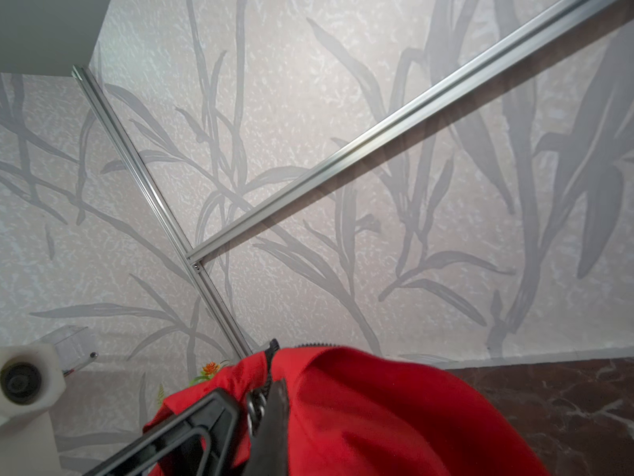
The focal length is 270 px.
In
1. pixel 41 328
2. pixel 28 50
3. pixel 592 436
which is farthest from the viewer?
pixel 28 50

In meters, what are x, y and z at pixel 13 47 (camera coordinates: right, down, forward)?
(-0.662, -0.390, 0.511)

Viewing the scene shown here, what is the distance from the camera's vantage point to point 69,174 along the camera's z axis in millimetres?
572

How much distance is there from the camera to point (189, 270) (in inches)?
28.59

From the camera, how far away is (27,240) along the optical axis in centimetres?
47.7

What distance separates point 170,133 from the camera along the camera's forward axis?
62.0cm

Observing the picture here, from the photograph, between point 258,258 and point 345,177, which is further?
point 258,258

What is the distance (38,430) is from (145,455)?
7.3 cm

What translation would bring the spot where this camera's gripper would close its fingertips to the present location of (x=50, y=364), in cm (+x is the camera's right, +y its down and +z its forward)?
(-12.6, 1.0, 2.9)

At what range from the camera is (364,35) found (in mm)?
407

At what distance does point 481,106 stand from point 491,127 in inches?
1.18

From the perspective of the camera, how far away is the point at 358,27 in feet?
1.333

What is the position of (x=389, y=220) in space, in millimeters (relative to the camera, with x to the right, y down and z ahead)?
(123, -29, 486)

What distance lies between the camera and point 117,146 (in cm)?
67.2

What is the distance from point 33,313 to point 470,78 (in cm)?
80.5

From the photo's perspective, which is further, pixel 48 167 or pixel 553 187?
pixel 48 167

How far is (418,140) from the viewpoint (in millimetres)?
427

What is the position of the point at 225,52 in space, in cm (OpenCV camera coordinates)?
(-17.7, -33.1, 49.6)

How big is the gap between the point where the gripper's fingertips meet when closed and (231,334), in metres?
0.733

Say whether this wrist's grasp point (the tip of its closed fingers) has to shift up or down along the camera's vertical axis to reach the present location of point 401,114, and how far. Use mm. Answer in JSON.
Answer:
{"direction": "up", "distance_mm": 210}

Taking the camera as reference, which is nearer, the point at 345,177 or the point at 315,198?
the point at 345,177

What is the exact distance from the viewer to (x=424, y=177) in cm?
44.2

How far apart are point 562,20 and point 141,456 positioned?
475 millimetres

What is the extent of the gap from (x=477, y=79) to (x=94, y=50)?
85.5cm

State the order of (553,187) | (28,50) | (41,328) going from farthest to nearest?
(28,50) → (41,328) → (553,187)

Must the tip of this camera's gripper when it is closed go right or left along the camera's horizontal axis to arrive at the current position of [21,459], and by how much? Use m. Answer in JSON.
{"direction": "left", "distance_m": 0.119}

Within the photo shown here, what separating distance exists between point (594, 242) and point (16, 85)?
110.9 centimetres
